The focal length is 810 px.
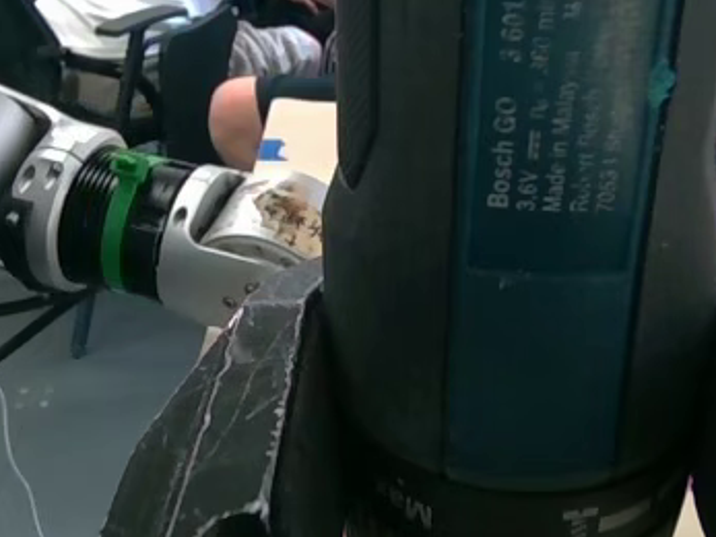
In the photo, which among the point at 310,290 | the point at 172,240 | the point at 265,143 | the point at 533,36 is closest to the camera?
the point at 533,36

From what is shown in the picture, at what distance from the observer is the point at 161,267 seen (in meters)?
0.30

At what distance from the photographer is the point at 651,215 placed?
61mm

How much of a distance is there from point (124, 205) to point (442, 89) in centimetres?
25.7

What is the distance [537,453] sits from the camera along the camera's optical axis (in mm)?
71

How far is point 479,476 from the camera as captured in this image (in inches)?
2.86

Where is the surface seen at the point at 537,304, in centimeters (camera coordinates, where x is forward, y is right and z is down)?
(6.4, 1.4, 0.3)

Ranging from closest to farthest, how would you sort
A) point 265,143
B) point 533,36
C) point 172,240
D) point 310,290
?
point 533,36 → point 310,290 → point 172,240 → point 265,143

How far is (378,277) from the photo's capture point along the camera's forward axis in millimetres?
68

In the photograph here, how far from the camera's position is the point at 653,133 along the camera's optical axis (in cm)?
5.8

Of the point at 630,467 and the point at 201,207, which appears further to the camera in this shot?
the point at 201,207

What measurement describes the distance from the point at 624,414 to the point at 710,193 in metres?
0.02

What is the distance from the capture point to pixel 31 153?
309 millimetres

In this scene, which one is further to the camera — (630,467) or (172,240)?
(172,240)

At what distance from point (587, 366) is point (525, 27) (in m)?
0.03

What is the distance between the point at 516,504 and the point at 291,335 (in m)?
0.03

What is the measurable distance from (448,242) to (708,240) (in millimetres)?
22

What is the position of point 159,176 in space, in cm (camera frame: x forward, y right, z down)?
(30.5, -7.2, -3.4)

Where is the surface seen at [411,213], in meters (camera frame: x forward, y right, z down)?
(0.064, 0.004, -0.004)

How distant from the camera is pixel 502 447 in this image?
0.07 meters

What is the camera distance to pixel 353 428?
0.260 feet

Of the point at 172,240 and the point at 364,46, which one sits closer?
the point at 364,46
